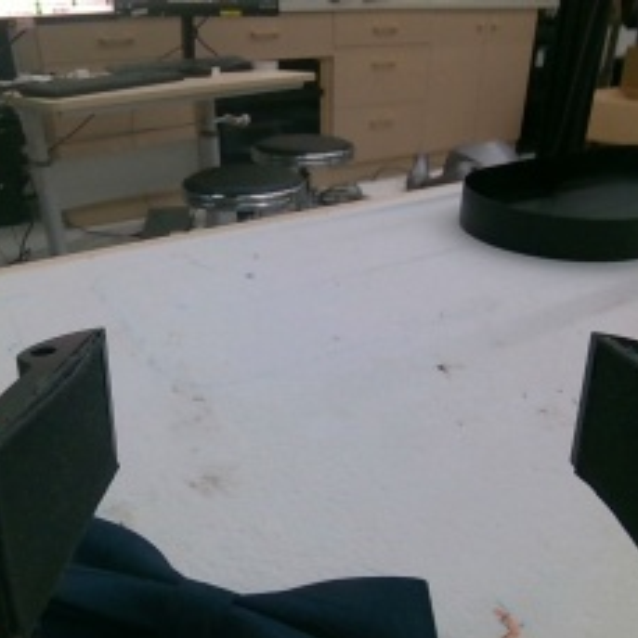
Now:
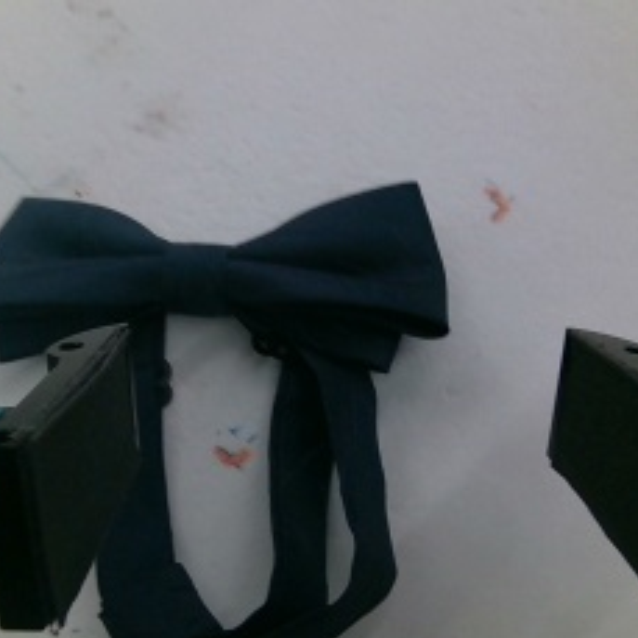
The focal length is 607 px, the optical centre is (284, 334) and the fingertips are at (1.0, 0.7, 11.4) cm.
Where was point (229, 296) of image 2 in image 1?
out of view
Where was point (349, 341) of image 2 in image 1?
out of view
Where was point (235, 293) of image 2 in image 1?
out of view
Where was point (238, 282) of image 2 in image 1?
[235, 627]
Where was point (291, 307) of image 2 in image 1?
out of view
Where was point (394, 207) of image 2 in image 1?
[399, 598]
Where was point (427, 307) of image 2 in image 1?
out of view
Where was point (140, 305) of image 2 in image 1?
[139, 629]
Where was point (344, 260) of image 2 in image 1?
[340, 635]
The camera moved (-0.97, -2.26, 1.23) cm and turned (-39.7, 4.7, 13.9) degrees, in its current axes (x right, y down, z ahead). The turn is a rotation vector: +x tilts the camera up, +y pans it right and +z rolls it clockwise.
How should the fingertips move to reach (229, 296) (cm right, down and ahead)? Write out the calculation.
Match in image 1: out of view, so can't triangulate
Depth ~ 15.3 cm
Right of the camera = (x - centre x) * depth / focal length = (229 - 284) * 15.3 / 607 = -1.4 cm
Down from the camera = (y - centre y) * depth / focal length = (296 - 334) * 15.3 / 607 = -1.0 cm
From the fingertips = (right, down, depth) - fingertips = (-1.4, -1.0, 15.3) - (1.0, 0.7, 11.4) = (-2.4, -1.7, 3.9) cm
Between the fingers? no
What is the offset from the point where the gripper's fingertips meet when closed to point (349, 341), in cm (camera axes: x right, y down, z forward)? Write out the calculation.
Match in image 1: out of view, so can't triangulate
Depth ~ 15.0 cm
Right of the camera = (x - centre x) * depth / focal length = (349 - 284) * 15.0 / 607 = 1.6 cm
Down from the camera = (y - centre y) * depth / focal length = (341 - 334) * 15.0 / 607 = 0.2 cm
From the fingertips = (right, down, depth) - fingertips = (1.6, 0.2, 15.0) - (1.0, 0.7, 11.4) = (0.6, -0.5, 3.6) cm
Between the fingers? no
